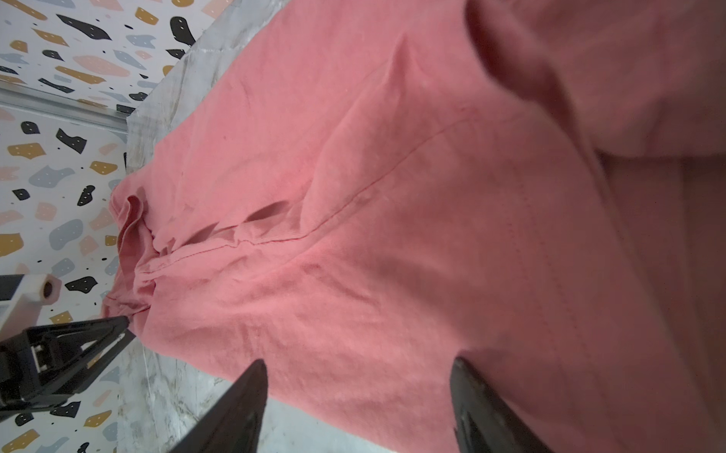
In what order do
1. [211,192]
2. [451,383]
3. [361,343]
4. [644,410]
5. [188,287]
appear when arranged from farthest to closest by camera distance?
[188,287], [211,192], [361,343], [451,383], [644,410]

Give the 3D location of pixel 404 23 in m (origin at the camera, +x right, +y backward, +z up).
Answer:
(0.018, -0.110, 0.081)

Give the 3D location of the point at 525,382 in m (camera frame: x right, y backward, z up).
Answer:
(0.052, -0.083, -0.046)

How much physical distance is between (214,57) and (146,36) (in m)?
0.15

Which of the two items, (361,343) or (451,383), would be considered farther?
(361,343)

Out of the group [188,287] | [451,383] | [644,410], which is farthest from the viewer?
[188,287]

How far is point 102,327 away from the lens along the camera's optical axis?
0.29 meters

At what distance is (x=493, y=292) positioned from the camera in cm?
9.0

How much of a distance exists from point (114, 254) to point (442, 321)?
0.73 meters

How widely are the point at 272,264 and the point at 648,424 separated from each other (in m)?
0.15

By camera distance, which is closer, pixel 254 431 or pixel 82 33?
pixel 254 431

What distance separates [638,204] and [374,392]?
0.368ft

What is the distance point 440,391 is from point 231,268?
0.15 m

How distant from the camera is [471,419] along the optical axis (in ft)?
0.26

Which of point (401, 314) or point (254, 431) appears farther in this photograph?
point (401, 314)

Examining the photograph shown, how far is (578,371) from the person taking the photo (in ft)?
0.25

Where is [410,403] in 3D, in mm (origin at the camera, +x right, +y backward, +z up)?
(20, -107, -69)

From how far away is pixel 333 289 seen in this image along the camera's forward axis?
0.14 meters

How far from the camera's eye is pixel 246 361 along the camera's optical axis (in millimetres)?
171

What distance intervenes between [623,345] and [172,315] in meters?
0.32

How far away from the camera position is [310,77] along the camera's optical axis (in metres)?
0.15

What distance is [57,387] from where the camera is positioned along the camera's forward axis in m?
0.26

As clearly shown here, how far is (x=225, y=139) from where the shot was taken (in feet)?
0.71
